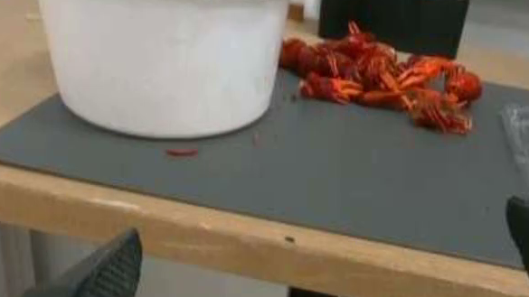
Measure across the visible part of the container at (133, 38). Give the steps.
True span ≈ 17.5 cm
Opposite edges: (45, 28), (277, 56)
Apparent span = sqrt((277 - 45)^2 + (56 - 28)^2) = 234 px
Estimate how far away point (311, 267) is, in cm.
25.4
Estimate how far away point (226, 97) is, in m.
0.336
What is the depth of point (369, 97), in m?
0.455
